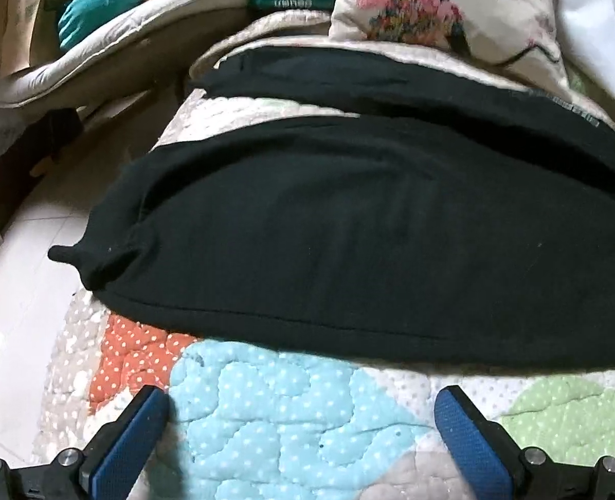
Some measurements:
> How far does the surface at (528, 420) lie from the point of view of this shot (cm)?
9.0 cm
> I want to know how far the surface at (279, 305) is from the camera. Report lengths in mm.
121 mm
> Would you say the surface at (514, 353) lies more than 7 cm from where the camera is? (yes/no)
yes
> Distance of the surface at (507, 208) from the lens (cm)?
16.0 cm
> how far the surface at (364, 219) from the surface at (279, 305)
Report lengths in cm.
5.9 cm
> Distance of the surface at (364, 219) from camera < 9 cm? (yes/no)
no
